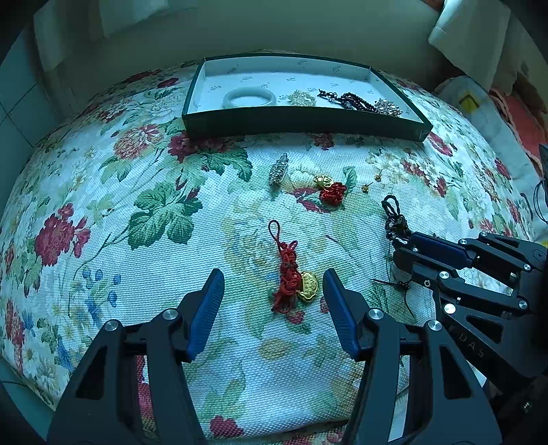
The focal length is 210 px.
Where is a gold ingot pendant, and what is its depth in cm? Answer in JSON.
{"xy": [308, 287], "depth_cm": 13.7}
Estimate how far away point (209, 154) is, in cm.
19.7
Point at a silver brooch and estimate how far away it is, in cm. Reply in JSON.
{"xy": [278, 174], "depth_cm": 17.8}
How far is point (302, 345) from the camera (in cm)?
12.1
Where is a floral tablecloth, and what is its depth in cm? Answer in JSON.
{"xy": [137, 212], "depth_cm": 16.0}
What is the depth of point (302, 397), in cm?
10.1
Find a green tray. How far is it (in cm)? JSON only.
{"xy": [301, 125], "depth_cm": 21.3}
